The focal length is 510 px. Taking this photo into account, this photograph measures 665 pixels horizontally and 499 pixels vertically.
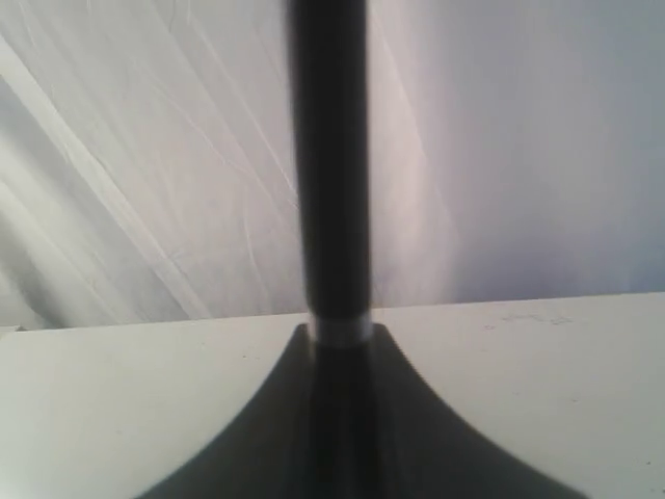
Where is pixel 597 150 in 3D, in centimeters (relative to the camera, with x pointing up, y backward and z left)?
(7.7, -52.2, -27.0)

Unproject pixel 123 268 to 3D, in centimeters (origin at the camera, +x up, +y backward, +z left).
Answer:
(-8.0, -98.1, 39.7)

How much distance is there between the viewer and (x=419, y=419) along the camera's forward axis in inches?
3.02

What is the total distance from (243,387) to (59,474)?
26.3 centimetres

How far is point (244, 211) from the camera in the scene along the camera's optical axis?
30.74 inches

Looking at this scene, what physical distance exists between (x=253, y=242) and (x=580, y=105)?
50.3 centimetres

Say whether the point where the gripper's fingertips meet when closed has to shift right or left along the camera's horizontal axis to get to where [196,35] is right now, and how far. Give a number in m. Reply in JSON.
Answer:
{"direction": "left", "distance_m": 0.167}

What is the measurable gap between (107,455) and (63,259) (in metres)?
0.51

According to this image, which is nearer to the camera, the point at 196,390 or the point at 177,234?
the point at 196,390

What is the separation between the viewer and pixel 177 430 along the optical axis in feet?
2.13

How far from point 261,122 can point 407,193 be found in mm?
213

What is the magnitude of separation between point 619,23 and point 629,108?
8.1 centimetres

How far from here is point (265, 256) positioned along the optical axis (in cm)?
82.3

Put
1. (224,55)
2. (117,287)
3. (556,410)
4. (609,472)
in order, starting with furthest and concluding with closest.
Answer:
1. (117,287)
2. (224,55)
3. (556,410)
4. (609,472)

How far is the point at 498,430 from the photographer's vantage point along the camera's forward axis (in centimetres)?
47.7

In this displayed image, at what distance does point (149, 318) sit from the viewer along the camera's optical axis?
1053 millimetres

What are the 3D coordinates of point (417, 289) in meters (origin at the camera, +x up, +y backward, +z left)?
(-0.089, -0.724, -0.122)

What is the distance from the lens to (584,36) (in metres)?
0.47

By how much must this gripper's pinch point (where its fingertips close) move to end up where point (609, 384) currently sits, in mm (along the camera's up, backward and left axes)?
(-109, -350, -252)

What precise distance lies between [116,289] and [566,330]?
2.739ft

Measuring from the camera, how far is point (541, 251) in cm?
61.3

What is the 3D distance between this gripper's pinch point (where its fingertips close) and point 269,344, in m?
0.62

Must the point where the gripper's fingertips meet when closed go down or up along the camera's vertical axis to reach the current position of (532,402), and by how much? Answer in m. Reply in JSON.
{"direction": "down", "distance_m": 0.132}

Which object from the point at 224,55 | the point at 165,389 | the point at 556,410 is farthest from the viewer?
the point at 165,389

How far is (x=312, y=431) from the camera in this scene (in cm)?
7.5

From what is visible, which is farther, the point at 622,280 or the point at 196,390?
the point at 196,390

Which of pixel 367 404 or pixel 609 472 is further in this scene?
pixel 609 472
